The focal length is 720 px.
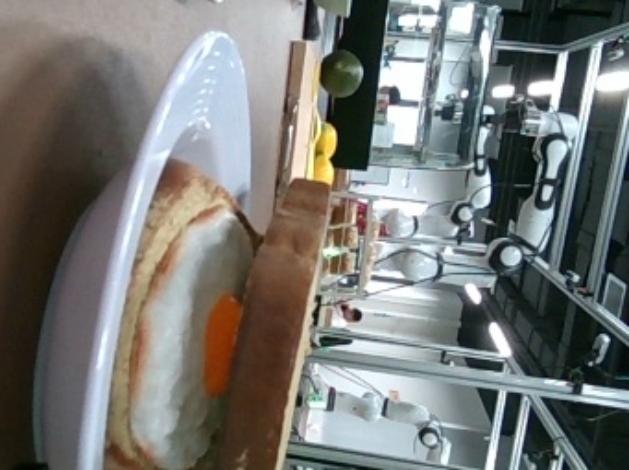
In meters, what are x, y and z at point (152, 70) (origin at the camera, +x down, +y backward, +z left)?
(-0.064, -0.275, 0.063)

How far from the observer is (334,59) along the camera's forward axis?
1067 millimetres

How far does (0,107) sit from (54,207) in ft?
0.139

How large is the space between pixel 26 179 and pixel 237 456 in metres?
0.099

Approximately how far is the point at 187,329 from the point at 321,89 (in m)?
0.964

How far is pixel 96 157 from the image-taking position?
223 mm

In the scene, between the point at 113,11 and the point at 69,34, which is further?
the point at 113,11

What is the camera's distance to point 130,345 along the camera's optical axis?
0.196 meters

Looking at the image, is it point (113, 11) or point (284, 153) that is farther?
point (284, 153)

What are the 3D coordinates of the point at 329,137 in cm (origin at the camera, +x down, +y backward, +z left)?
(-16.1, -119.2, -2.1)

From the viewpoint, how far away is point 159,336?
0.207 metres

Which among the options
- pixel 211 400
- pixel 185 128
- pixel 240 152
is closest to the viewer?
pixel 185 128

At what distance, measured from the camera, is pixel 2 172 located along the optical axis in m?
0.160

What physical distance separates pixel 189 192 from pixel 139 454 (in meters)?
0.083

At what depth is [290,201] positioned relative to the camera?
0.256 meters

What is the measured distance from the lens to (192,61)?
192mm

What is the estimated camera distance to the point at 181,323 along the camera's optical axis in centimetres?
21.7

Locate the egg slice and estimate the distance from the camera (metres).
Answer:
(189, 345), 0.221 metres
